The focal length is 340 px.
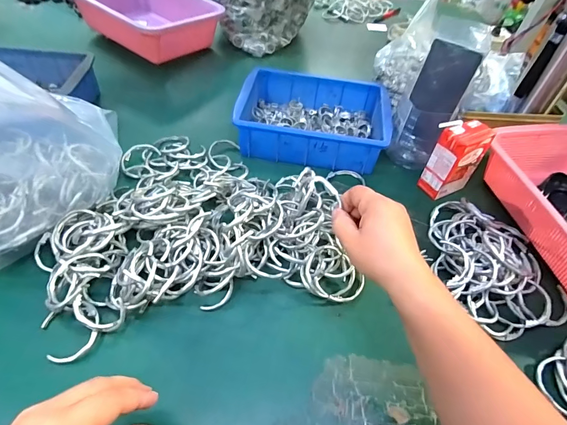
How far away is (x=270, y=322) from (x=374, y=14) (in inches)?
36.78

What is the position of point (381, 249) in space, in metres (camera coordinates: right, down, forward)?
(0.086, 0.033, 0.297)

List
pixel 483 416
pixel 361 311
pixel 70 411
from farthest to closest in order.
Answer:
pixel 361 311 → pixel 483 416 → pixel 70 411

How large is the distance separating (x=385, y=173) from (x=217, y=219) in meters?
0.30

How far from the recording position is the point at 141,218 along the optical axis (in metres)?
0.41

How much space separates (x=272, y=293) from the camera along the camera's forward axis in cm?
40.2

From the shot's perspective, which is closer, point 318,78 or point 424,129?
point 424,129

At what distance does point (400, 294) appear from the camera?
0.936 ft

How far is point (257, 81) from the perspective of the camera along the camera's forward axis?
0.60 metres

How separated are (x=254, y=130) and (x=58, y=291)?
1.062 ft

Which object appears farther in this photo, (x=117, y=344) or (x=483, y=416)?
(x=117, y=344)

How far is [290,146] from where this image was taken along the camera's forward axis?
1.732 feet

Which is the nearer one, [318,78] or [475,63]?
[475,63]

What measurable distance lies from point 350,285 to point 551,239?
0.871ft

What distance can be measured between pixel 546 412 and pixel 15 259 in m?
0.54

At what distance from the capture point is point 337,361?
1.186 feet

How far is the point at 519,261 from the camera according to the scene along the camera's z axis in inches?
16.49

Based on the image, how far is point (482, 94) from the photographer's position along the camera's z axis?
0.63m

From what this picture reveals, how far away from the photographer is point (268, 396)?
0.34 meters

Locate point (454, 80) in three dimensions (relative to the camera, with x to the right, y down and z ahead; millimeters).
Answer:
(250, -193, 493)

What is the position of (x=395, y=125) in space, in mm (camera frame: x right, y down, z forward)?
(184, -143, 555)

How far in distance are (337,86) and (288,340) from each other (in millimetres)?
451

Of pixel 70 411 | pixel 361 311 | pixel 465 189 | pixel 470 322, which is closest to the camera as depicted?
pixel 70 411
